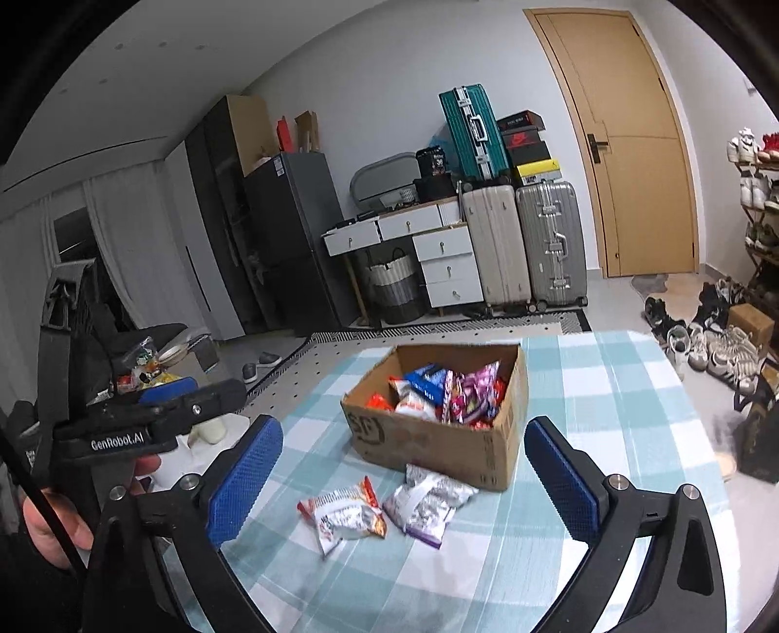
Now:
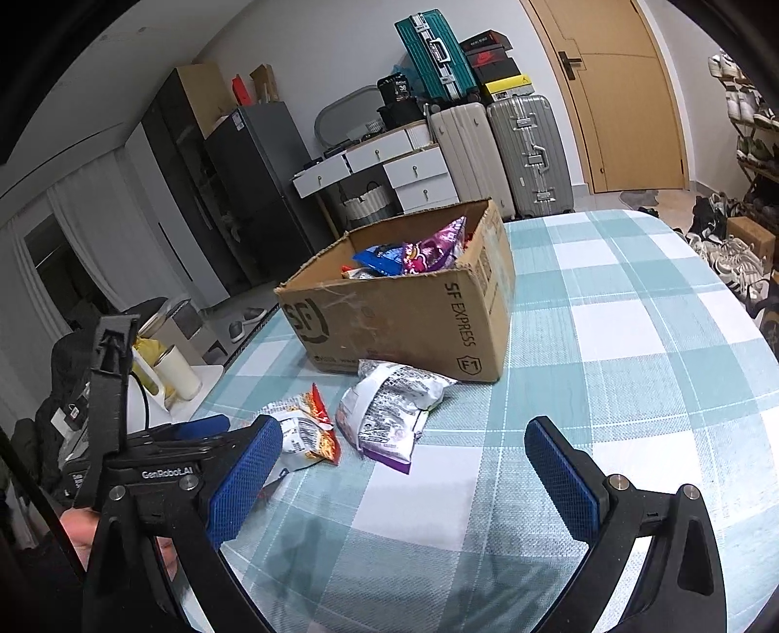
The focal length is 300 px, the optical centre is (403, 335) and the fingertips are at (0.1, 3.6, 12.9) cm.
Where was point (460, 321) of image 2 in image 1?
[488, 456]
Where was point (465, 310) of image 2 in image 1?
[493, 451]
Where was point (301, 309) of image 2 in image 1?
[364, 421]
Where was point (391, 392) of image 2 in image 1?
[433, 496]
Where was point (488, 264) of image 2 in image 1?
[512, 414]
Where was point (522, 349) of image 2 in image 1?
[525, 467]
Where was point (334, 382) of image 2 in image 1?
[378, 472]
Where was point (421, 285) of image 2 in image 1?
[466, 433]
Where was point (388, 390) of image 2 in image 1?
[431, 494]
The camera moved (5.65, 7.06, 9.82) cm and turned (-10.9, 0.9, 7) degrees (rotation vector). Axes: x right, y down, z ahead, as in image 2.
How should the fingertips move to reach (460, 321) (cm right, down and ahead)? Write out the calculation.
Same point in image 1: (488, 456)
Lens distortion: too large to triangulate
Estimated depth ≈ 21.8 cm
Right of the camera = (x - centre x) × depth / focal length = (460 - 403) × 21.8 / 300 = 4.1 cm
Down from the camera = (y - centre y) × depth / focal length = (321 - 335) × 21.8 / 300 = -1.0 cm
Offset = (right, down, depth) - fingertips = (4.1, -1.0, 21.8) - (0.1, 3.6, 12.9) = (4.0, -4.6, 8.9) cm
Would closing now pinch that exact spot? no
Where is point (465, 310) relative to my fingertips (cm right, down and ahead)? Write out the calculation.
Same point in image 1: (493, 451)
Lens distortion: too large to triangulate
Estimated depth ≈ 21.0 cm
Right of the camera = (x - centre x) × depth / focal length = (465 - 403) × 21.0 / 300 = 4.3 cm
Down from the camera = (y - centre y) × depth / focal length = (310 - 335) × 21.0 / 300 = -1.8 cm
Offset = (right, down, depth) - fingertips = (4.3, -1.8, 21.0) - (0.1, 3.6, 12.9) = (4.2, -5.4, 8.1) cm
Would closing now pinch that exact spot? no
